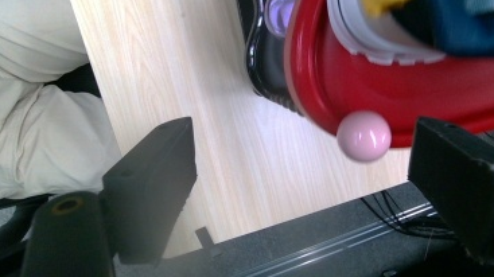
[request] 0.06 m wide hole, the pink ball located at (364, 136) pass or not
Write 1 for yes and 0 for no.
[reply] 1
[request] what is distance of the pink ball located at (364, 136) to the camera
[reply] Approx. 166 mm.
